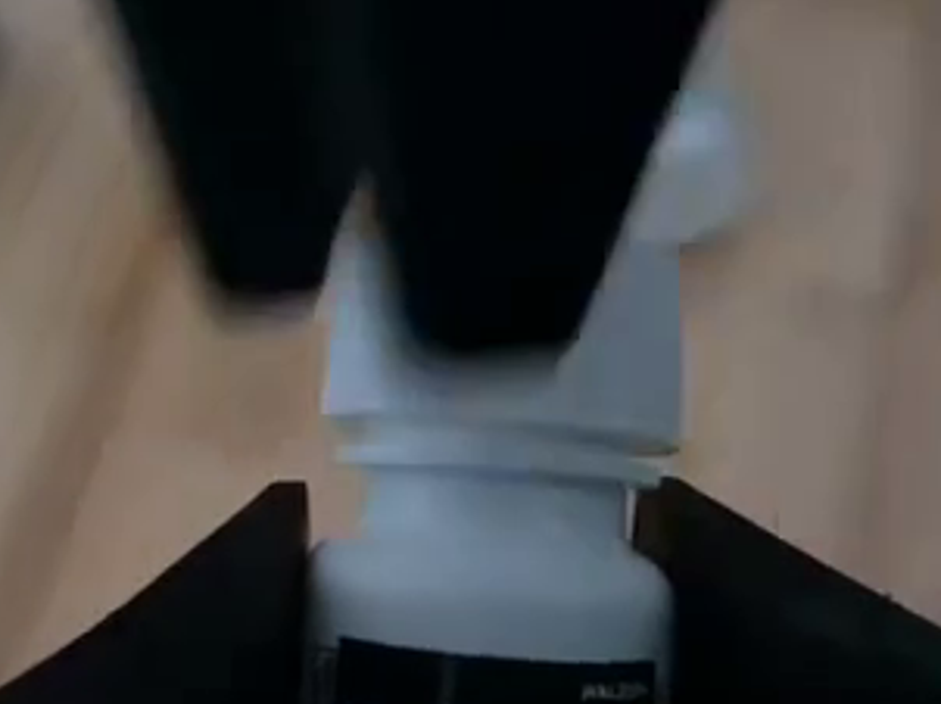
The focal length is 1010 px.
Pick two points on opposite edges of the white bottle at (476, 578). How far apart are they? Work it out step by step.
True size ≈ 3.0 cm
Edge pixels: (311, 574), (666, 584)
Apparent size = √((666 − 311)² + (584 − 574)²) = 355 px
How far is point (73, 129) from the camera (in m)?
0.458
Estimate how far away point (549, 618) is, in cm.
8.0
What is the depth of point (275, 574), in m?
0.082
